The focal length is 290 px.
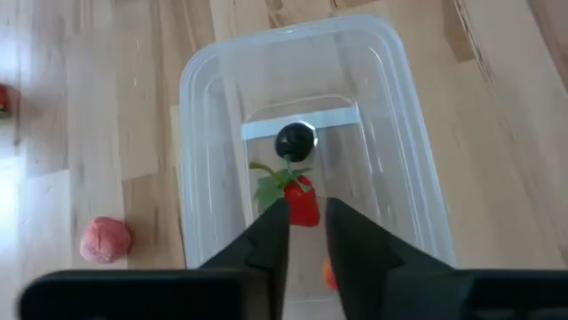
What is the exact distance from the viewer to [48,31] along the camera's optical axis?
0.253 meters

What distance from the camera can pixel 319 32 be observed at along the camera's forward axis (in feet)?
0.515

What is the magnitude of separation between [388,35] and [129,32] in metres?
0.211

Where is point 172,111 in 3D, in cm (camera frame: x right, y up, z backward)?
(-8.7, 3.9, -22.0)

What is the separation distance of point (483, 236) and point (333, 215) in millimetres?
137

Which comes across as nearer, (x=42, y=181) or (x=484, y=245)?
(x=484, y=245)

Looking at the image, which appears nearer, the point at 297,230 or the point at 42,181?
the point at 297,230

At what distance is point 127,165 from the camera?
21.6 centimetres

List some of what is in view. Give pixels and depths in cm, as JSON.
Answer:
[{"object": "dark round berry", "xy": [295, 140], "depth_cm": 18.1}]

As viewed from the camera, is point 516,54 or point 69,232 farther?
point 69,232

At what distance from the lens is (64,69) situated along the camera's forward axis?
0.795 ft

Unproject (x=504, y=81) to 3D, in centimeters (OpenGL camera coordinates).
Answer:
(14.5, 5.4, -18.9)

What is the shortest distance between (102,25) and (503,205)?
0.334m

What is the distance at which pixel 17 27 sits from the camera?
25.9cm

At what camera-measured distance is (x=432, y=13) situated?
0.205 meters

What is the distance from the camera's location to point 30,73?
0.247 m

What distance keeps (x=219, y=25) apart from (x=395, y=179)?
0.178m

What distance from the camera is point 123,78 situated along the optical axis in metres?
0.232
